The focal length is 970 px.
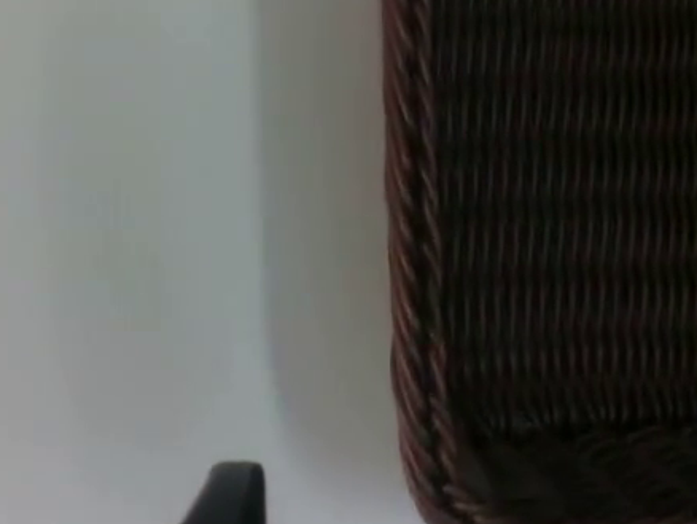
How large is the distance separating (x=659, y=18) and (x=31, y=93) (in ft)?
0.776

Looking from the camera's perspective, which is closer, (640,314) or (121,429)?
(121,429)

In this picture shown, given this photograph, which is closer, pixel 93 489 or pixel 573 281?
pixel 93 489

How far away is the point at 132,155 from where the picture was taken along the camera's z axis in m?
0.336

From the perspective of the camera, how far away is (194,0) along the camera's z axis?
0.351m

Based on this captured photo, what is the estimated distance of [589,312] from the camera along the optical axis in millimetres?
359

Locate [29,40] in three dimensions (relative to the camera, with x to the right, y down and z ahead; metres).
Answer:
(-0.110, -0.076, 0.333)

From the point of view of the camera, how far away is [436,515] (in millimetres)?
273

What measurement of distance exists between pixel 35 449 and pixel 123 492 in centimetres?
3.2

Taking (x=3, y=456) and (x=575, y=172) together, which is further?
(x=575, y=172)

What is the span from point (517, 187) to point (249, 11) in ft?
0.383

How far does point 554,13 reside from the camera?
14.66 inches

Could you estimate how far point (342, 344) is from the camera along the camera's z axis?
1.131 ft

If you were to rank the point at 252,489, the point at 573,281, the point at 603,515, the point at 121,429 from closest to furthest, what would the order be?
the point at 252,489, the point at 603,515, the point at 121,429, the point at 573,281

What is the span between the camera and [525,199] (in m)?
0.358

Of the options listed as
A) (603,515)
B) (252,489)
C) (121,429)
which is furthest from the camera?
(121,429)

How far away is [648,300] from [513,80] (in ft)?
0.309

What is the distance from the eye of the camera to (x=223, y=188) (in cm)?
34.3

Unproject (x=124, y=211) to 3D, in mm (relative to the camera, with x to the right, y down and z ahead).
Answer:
(-77, -18, 332)

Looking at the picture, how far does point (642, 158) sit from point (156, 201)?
18.1 centimetres

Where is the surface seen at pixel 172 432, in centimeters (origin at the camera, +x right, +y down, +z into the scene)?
(-5.9, 5.7, 32.5)

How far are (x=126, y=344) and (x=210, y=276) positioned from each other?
37 mm

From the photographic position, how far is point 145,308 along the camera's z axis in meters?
0.329
